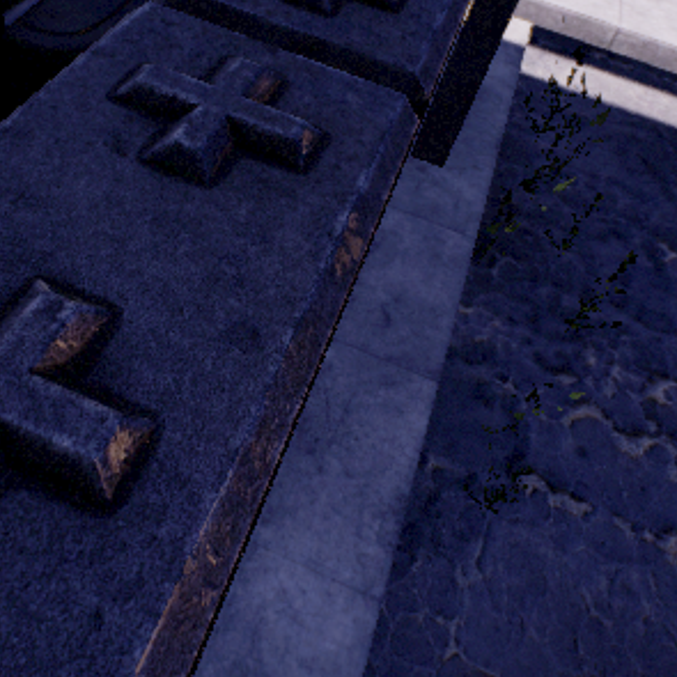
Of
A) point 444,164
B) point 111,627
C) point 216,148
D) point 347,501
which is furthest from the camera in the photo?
point 444,164

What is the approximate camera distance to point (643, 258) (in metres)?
5.95

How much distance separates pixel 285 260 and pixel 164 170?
0.39m

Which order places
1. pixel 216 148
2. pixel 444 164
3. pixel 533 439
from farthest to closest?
pixel 444 164 > pixel 533 439 > pixel 216 148

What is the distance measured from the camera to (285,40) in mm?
2275

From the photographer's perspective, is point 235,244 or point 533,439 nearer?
point 235,244

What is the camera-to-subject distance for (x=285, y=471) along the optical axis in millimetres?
3562

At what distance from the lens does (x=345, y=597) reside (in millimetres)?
3291

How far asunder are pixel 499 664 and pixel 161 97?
11.0ft

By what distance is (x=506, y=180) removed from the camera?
20.1 feet

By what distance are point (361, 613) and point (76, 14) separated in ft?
9.82

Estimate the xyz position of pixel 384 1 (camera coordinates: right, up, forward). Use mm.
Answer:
(153, 1190, 2487)

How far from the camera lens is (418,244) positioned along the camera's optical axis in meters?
4.77

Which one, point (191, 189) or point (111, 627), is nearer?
point (111, 627)

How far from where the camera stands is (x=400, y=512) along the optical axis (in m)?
3.60

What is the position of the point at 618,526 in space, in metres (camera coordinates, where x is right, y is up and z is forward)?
(1.58, -1.05, 4.60)

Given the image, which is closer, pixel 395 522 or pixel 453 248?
pixel 395 522

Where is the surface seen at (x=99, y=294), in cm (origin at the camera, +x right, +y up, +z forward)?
(-49, 9, 146)

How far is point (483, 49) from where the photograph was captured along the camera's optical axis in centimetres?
461

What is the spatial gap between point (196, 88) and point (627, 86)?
6.59 m

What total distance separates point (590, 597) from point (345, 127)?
3295 mm

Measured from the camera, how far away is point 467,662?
3956 millimetres

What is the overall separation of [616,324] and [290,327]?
398 centimetres
